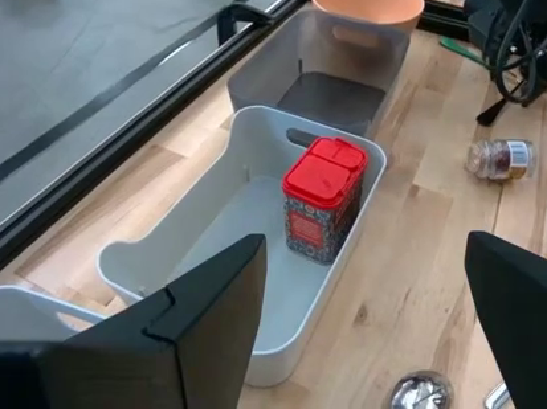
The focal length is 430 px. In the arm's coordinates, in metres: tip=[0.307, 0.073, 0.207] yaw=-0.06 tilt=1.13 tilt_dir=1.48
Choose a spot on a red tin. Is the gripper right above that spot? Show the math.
Red tin: at (323, 195)
Spot straight below the gripper: below the picture
Offset right in the picture ~ -0.007 m
Offset up in the picture ~ 0.141 m
Picture right, in the arm's axes = (cos(yaw), sin(yaw)) = (cos(-0.06), sin(-0.06)) = (0.998, -0.060)
Picture up, in the arm's axes = (-sin(yaw), cos(yaw)) = (0.060, 0.998)
Move = offset right * picture right + offset up * picture up = -0.007 * (0.998, -0.060) + 0.141 * (0.060, 0.998) = (0.001, 0.141) m
New position = tip + move = (0.307, 0.073) + (0.001, 0.141) = (0.308, 0.214) m
Distance to move = sqrt(0.001**2 + 0.141**2) = 0.141 m
Lined up (within 0.02 m)? 0.141 >= 0.02, so no
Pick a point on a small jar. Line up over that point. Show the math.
Small jar: at (501, 159)
Spot straight below the gripper: below the picture
Offset right in the picture ~ 0.171 m
Offset up in the picture ~ 0.247 m
Picture right, in the arm's axes = (cos(yaw), sin(yaw)) = (cos(-0.06), sin(-0.06)) = (0.998, -0.060)
Picture up, in the arm's axes = (-sin(yaw), cos(yaw)) = (0.060, 0.998)
Move = offset right * picture right + offset up * picture up = 0.171 * (0.998, -0.060) + 0.247 * (0.060, 0.998) = (0.185, 0.236) m
New position = tip + move = (0.307, 0.073) + (0.185, 0.236) = (0.492, 0.309) m
Distance to move = sqrt(0.185**2 + 0.236**2) = 0.300 m
Already lined up (within 0.02 m)? 0.300 >= 0.02, so no
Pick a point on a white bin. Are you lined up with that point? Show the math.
White bin: at (220, 197)
Spot straight below the gripper: below the picture
Offset right in the picture ~ -0.098 m
Offset up in the picture ~ 0.193 m
Picture right, in the arm's axes = (cos(yaw), sin(yaw)) = (cos(-0.06), sin(-0.06)) = (0.998, -0.060)
Picture up, in the arm's axes = (-sin(yaw), cos(yaw)) = (0.060, 0.998)
Move = offset right * picture right + offset up * picture up = -0.098 * (0.998, -0.060) + 0.193 * (0.060, 0.998) = (-0.086, 0.198) m
New position = tip + move = (0.307, 0.073) + (-0.086, 0.198) = (0.221, 0.271) m
Distance to move = sqrt((-0.086)**2 + 0.198**2) = 0.216 m
Lined up (within 0.02 m)? 0.216 >= 0.02, so no
